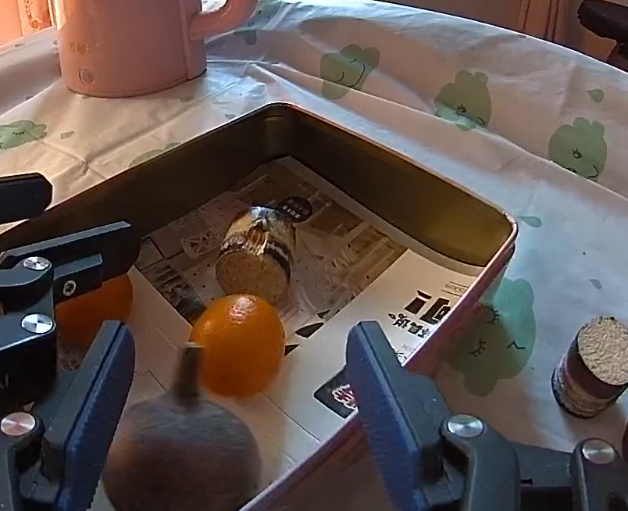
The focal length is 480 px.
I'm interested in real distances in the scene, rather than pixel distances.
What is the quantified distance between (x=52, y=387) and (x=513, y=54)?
362mm

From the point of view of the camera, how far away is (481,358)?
0.645 feet

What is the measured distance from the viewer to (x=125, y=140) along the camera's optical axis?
0.30 meters

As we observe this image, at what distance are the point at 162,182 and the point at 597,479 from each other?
0.698 feet

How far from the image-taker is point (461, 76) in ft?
1.07

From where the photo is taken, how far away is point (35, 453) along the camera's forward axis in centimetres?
6.6

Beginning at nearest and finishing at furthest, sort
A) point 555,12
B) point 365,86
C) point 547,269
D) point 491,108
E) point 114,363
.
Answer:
point 114,363 < point 547,269 < point 491,108 < point 365,86 < point 555,12

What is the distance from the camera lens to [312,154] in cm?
26.2

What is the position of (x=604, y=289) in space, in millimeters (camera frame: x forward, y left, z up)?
(225, -159, -22)

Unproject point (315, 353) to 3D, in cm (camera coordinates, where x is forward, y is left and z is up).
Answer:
(19.4, -0.1, -4.0)

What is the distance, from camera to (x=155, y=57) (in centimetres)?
35.1

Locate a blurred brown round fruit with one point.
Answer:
(180, 464)

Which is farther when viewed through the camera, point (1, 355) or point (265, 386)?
point (265, 386)

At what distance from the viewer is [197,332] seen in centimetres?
16.7

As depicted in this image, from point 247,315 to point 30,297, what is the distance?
81mm

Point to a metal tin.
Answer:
(404,188)

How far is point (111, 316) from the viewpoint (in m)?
0.18

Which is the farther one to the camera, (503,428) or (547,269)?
(547,269)

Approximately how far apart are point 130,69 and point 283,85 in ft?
0.42
